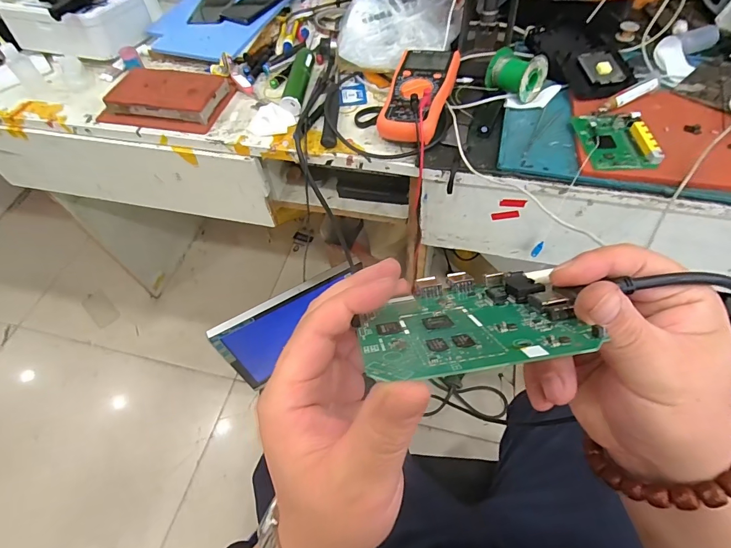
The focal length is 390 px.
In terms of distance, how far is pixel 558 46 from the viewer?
0.664 m

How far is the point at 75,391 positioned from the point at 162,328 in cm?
30.2

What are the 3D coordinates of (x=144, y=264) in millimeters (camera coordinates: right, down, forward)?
(-738, -30, 1303)

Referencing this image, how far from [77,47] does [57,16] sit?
0.069 metres

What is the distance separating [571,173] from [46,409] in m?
1.529

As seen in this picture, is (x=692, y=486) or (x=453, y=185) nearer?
(x=692, y=486)

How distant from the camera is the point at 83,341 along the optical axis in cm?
133.5

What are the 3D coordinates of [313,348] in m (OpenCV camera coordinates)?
(-0.026, 0.036, 0.191)

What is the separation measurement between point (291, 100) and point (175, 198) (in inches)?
11.61

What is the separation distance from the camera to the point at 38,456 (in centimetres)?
117.3

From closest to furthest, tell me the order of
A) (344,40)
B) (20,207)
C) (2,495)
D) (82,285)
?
(344,40)
(2,495)
(82,285)
(20,207)

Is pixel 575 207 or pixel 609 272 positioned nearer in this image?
pixel 609 272

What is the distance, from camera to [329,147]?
0.583 metres

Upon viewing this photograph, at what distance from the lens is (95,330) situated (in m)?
1.347

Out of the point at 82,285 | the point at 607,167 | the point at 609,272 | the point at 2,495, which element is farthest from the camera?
the point at 82,285

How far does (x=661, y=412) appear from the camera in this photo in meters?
0.179

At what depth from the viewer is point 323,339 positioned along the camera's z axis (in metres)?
0.193

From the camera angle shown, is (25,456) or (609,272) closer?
(609,272)

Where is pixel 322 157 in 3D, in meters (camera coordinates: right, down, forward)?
(-0.065, -0.174, 0.582)

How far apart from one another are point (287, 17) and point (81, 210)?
0.730 meters

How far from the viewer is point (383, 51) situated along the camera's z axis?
641mm

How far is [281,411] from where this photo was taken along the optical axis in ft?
0.593

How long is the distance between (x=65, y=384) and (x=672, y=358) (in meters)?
1.557
